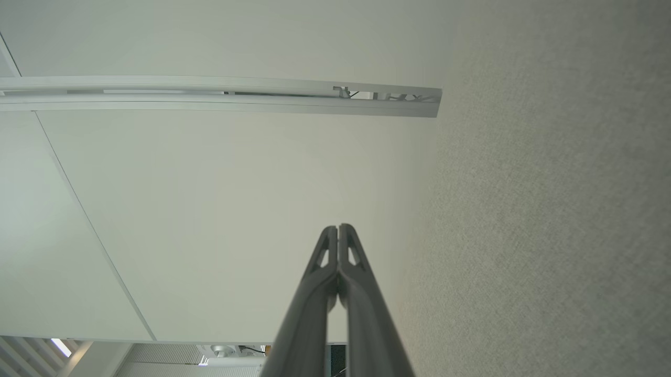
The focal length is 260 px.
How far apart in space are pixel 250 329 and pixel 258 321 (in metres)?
0.058

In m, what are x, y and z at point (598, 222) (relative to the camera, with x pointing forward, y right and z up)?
(0.122, 0.129, -0.017)

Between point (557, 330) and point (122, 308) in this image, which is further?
point (122, 308)

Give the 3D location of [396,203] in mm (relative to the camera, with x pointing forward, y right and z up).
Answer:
(743, 180, -46)

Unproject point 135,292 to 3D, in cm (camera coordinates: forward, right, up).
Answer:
(92.0, -71.7, -38.2)

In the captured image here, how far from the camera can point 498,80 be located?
0.698 ft

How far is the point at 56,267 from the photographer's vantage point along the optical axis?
0.835m

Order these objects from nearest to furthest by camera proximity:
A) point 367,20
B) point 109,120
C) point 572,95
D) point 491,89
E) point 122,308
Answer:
point 572,95 < point 491,89 < point 367,20 < point 109,120 < point 122,308

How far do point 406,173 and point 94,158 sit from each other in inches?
32.97

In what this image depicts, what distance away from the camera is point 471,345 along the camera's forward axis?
0.232 metres

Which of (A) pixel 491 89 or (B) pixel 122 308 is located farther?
(B) pixel 122 308

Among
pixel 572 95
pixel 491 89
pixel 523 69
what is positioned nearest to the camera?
pixel 572 95

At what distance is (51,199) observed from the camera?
28.08 inches

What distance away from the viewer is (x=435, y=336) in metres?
0.318

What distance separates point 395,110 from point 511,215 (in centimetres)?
48.7

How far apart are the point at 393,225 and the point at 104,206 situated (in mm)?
858

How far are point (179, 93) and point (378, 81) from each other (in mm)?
465

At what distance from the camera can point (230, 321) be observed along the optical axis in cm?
100.2

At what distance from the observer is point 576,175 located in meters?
0.135

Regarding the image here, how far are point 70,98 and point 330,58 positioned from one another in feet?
1.987

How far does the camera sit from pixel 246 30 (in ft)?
1.838

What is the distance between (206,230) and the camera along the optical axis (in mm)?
796

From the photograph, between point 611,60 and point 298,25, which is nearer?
point 611,60
